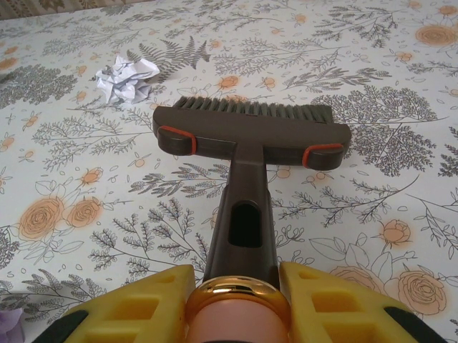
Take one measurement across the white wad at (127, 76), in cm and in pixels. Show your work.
Physical span: about 4.5 cm
Edges: (127, 60), (128, 102)
Apparent span = sqrt((128 - 127)^2 + (102 - 60)^2) = 42 px
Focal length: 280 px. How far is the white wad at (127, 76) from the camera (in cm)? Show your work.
Distance = focal length * physical span / apparent span = 280 * 4.5 / 42 = 30.0 cm
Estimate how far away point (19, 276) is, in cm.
21.8
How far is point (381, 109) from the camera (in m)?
0.259
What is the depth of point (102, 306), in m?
0.067
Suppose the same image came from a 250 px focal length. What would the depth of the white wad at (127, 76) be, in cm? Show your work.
Distance = focal length * physical span / apparent span = 250 * 4.5 / 42 = 26.8 cm
